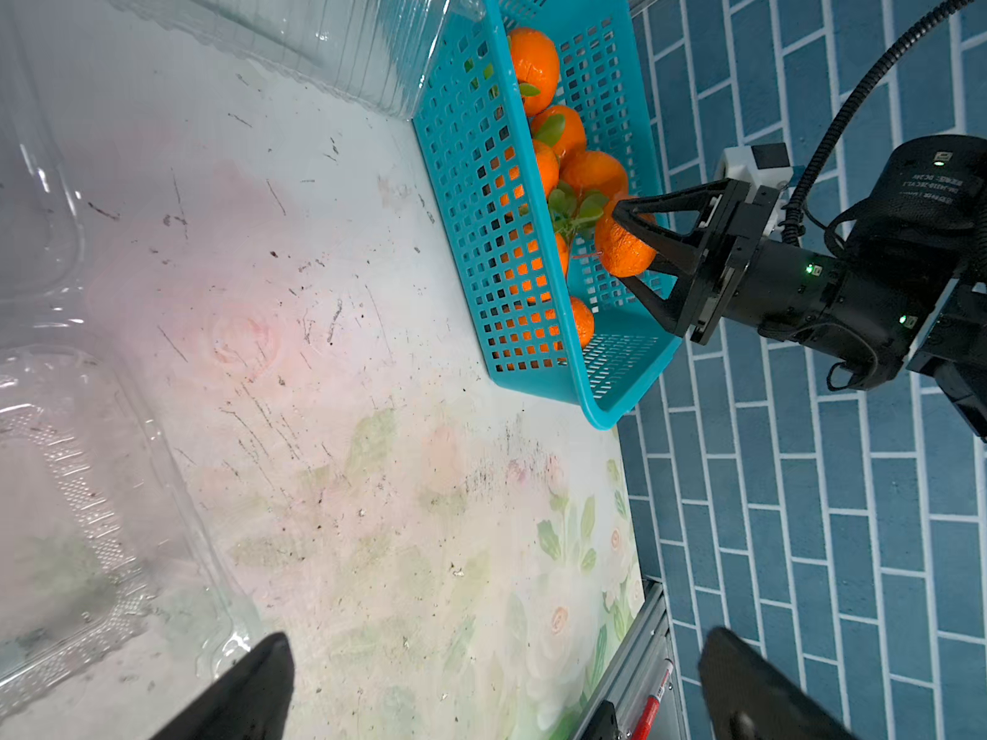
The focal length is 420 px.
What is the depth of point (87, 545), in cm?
16.6
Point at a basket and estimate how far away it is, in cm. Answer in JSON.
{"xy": [471, 122], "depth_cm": 26.6}
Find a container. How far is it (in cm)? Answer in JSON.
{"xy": [82, 616], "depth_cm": 16.3}
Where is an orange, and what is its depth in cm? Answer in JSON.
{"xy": [624, 254], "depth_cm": 34.1}
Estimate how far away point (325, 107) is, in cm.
26.0
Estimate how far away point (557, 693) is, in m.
0.413
